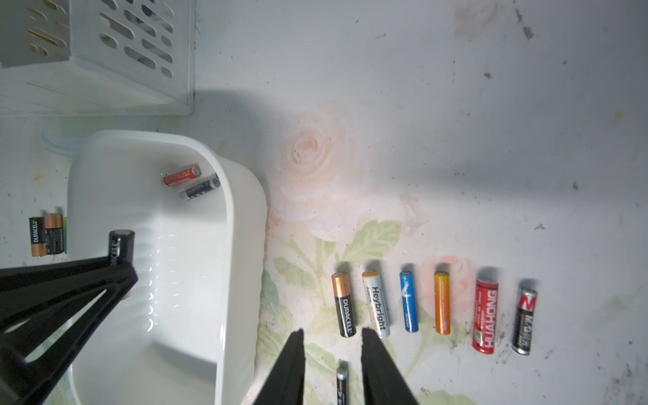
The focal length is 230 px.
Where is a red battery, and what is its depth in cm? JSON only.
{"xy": [487, 287], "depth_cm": 16.0}
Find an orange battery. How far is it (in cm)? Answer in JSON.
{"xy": [442, 279], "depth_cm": 17.0}
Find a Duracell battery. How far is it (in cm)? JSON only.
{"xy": [340, 277], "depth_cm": 18.7}
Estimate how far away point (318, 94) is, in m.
0.197
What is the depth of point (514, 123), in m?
0.160
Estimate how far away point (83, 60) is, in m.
0.151
